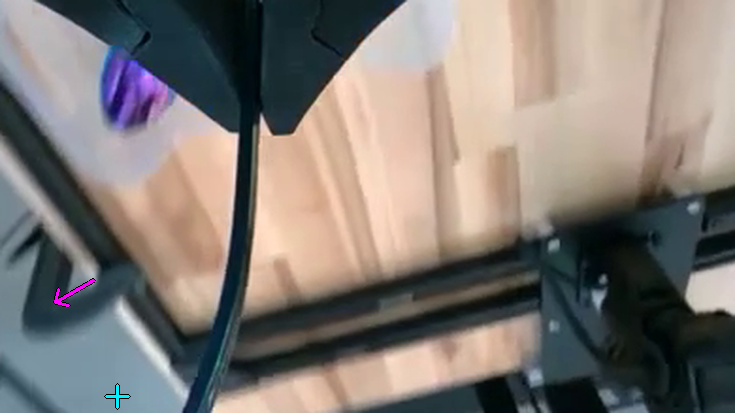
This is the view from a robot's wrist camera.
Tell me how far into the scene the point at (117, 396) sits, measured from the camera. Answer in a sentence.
The point at (117, 396) sits about 191.2 cm away.
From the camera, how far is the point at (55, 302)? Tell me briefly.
41.6 cm from the camera.
